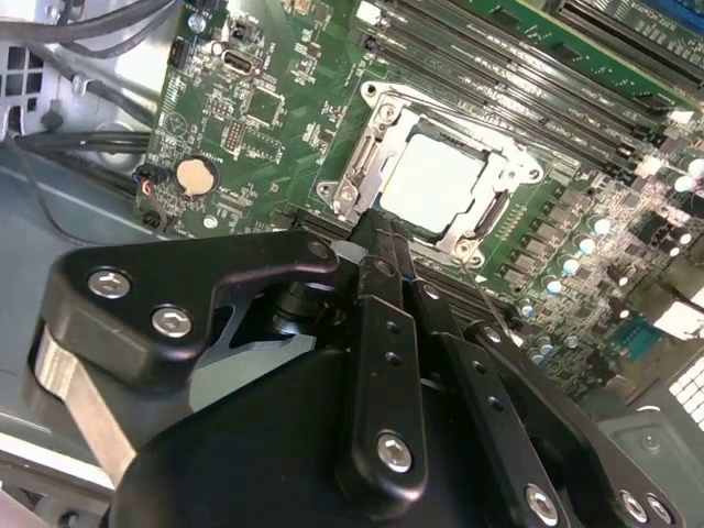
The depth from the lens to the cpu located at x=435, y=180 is 22.2 cm.
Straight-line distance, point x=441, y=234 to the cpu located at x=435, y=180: 3.2 cm.
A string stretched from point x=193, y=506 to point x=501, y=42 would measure 21.2 cm.
